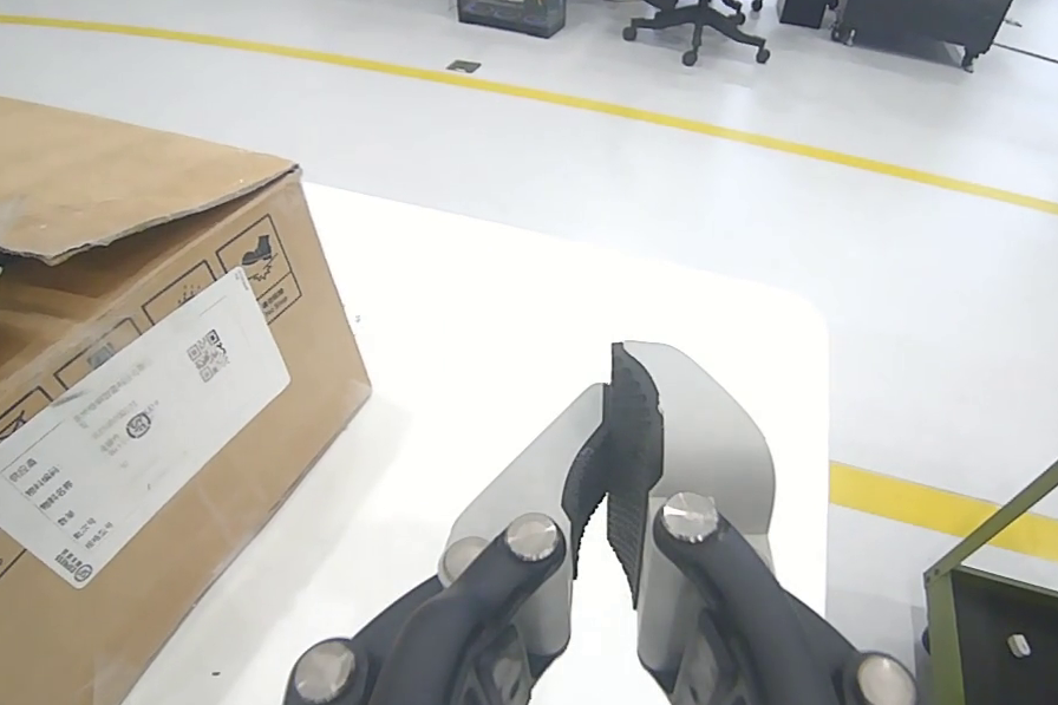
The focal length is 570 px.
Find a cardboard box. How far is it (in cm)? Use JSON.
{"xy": [158, 364], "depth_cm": 22.8}
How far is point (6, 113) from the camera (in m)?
0.283
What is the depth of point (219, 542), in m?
0.292
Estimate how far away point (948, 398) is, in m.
1.282
